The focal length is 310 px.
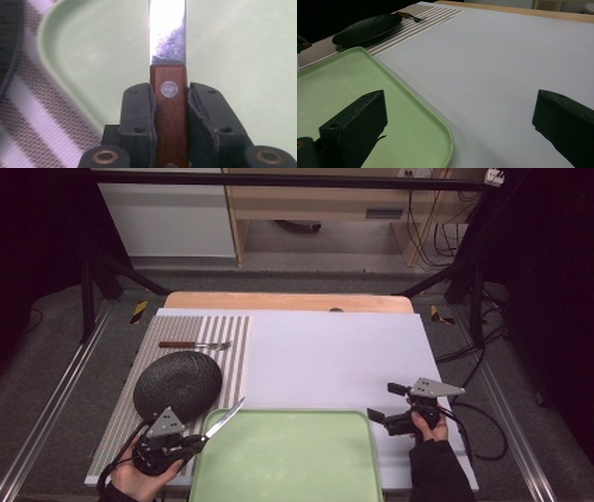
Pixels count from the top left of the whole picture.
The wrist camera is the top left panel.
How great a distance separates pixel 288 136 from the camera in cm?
16.9

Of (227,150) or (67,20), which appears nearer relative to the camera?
(227,150)

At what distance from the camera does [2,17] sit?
16.3 cm

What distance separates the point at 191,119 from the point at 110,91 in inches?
3.41

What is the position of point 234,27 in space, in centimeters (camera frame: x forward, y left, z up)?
(19.4, -5.4, 3.6)

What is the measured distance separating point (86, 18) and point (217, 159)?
5.46 inches

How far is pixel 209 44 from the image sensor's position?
0.188 metres

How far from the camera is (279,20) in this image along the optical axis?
0.656 feet

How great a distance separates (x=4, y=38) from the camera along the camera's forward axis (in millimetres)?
157

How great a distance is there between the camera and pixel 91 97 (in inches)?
6.56

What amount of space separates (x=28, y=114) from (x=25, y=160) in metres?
0.025

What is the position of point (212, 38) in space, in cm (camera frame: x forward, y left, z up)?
(18.9, -3.9, 2.8)

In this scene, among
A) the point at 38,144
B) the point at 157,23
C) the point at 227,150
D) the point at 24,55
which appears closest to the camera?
the point at 227,150

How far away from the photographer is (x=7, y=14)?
0.533 feet

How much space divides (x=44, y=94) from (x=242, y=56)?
11.9cm

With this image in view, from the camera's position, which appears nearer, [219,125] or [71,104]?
[219,125]

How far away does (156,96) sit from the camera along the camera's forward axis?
0.306 feet
